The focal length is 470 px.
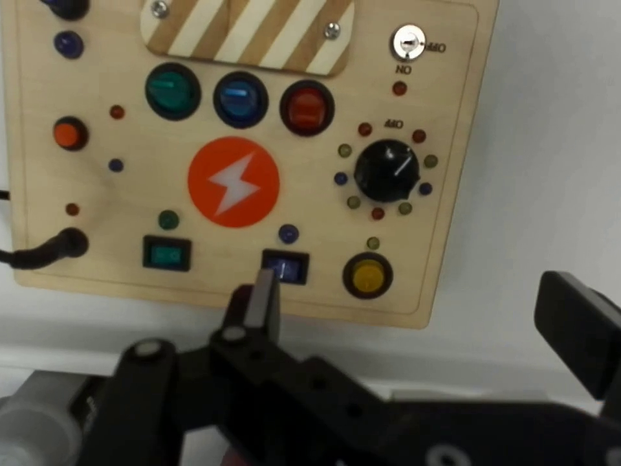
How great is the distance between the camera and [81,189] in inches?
8.16

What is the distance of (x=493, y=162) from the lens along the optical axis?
8.85 inches

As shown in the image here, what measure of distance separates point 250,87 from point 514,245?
149 mm

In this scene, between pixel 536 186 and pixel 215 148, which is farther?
pixel 536 186

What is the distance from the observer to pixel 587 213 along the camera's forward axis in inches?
9.07

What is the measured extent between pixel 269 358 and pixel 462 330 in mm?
171

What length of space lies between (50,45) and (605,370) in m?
0.225

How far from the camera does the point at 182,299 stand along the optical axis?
0.219 metres

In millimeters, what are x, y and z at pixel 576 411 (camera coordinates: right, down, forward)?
(53, 36, 94)

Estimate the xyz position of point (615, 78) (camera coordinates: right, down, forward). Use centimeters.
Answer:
(13.8, -7.0, 21.4)

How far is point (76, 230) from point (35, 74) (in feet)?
0.218

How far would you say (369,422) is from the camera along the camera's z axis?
0.267 feet

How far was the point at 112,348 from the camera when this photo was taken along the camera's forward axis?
23.8 centimetres

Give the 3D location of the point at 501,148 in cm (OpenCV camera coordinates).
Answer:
(9.0, -4.0, 22.3)

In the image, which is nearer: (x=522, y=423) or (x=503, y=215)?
(x=522, y=423)

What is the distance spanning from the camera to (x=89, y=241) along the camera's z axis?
0.214 metres

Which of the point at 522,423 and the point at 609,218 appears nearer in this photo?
the point at 522,423

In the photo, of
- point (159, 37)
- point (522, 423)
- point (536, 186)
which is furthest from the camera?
point (536, 186)

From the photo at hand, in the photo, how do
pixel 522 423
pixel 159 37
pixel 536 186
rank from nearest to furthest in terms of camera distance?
1. pixel 522 423
2. pixel 159 37
3. pixel 536 186

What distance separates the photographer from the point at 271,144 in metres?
0.199

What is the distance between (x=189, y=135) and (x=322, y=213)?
0.213ft

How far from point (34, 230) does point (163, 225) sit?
0.195ft

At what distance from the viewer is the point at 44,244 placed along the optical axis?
0.198 m
